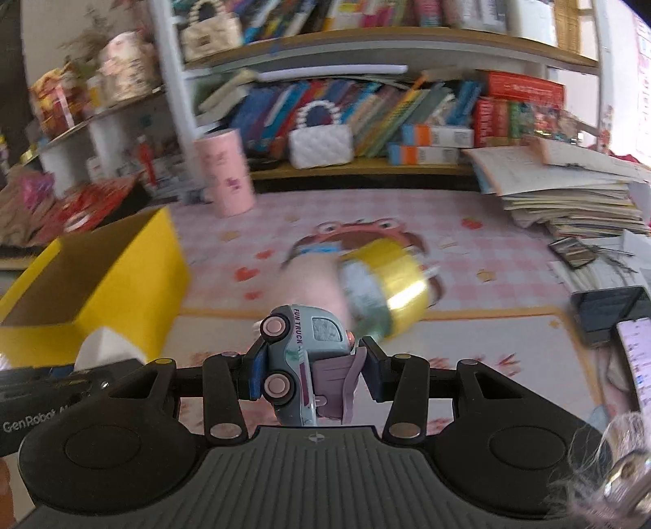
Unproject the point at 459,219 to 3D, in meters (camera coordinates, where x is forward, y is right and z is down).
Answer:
(0.459, 0.242, -0.085)

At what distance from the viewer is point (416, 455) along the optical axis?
4.7cm

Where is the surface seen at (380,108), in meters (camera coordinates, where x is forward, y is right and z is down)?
(0.570, 0.141, -0.343)

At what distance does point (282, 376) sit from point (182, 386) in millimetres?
38

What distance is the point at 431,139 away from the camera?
0.538m

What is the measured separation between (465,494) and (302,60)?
0.756 m

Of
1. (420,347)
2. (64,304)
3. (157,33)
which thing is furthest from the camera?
(157,33)

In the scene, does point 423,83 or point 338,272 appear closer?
point 338,272

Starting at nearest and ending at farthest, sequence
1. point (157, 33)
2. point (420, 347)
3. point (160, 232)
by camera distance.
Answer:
point (420, 347) → point (160, 232) → point (157, 33)

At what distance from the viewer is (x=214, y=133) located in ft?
1.726

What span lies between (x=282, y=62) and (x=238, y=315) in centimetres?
58.6

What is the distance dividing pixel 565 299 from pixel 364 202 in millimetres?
379

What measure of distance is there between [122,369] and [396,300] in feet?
0.688

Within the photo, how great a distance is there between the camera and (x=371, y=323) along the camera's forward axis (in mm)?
275

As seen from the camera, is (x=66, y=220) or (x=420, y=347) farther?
(x=66, y=220)

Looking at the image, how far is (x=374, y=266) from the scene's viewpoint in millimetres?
254

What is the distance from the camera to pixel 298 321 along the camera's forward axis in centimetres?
12.6

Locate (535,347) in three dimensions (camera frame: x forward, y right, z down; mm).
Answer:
(242, 225, 78)

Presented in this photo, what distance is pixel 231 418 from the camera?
6.0cm

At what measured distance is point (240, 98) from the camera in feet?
1.905

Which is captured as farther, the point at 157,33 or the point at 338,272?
the point at 157,33

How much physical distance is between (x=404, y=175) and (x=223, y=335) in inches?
18.74

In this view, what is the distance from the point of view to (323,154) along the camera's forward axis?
59.6 cm
